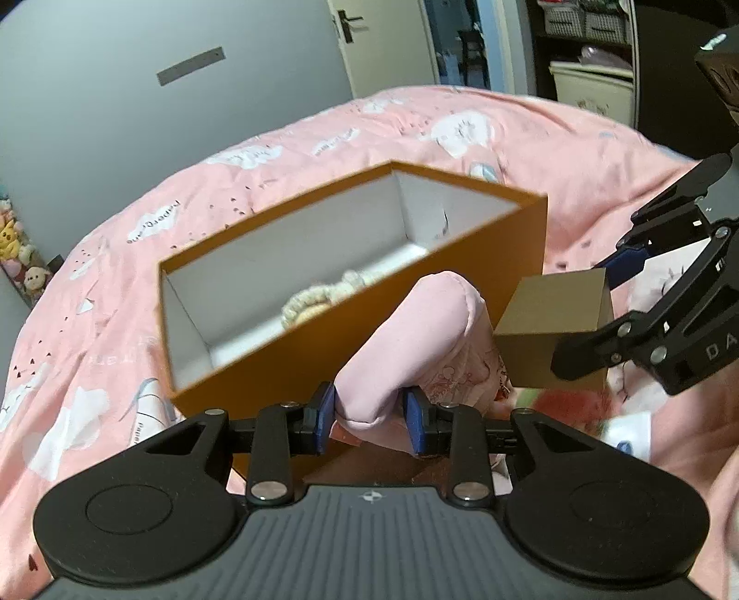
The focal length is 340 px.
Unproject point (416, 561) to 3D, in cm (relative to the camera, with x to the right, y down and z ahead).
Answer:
(0.7, 4.0, 4.3)

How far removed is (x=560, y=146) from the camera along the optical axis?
0.368 m

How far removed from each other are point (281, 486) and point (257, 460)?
0.012m

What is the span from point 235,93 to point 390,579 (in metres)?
2.287

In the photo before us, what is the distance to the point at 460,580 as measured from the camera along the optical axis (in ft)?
0.126

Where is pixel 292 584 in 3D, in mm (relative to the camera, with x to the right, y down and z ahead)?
(-12, 41, 38)

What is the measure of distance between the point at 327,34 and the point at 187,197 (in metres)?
1.833

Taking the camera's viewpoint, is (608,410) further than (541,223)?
No

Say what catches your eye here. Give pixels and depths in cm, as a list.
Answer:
- soft pink pouch [416, 333]: 14.6 cm

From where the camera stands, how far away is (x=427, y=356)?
0.463 ft

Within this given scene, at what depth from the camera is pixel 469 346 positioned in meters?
0.154

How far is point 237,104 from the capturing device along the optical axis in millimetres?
1731

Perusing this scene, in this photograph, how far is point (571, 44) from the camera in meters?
1.330

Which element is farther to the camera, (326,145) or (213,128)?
(213,128)

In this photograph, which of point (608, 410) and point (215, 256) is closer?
point (608, 410)

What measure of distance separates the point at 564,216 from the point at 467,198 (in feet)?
0.395

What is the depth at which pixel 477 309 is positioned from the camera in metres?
0.149

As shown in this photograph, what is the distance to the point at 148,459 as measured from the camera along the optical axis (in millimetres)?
61
